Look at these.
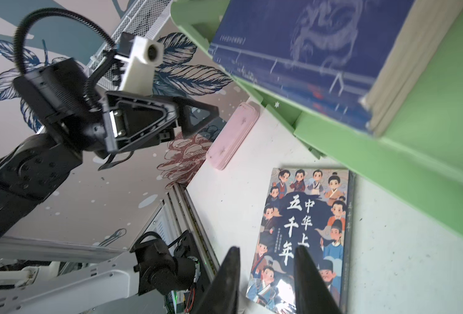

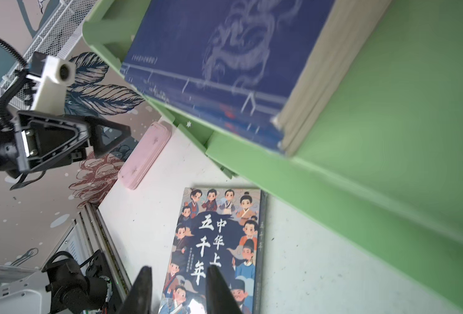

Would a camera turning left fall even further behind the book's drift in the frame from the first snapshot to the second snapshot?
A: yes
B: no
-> B: no
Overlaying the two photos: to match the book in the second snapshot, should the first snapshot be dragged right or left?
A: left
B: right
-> A: left
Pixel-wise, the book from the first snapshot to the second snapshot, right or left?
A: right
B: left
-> B: left
